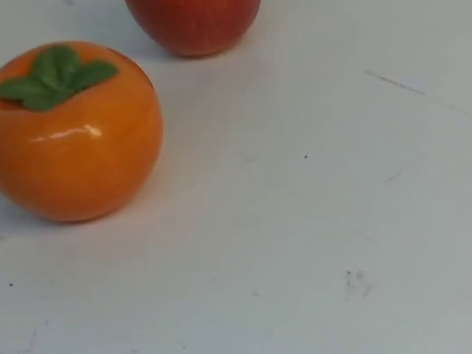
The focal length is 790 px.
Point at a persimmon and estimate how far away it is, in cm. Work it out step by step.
Position in the image: (67, 119)
Opposite edges: (27, 209), (107, 48)
Size in the image = √((107 - 27)² + (209 - 48)²) = 180 px
Physical size ≈ 8.1 cm
Depth = focal length · physical size / size in the image = 790 · 8.1 / 180 = 35.5 cm
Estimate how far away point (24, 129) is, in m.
0.329
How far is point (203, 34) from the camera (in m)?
0.447
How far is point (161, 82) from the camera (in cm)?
45.7
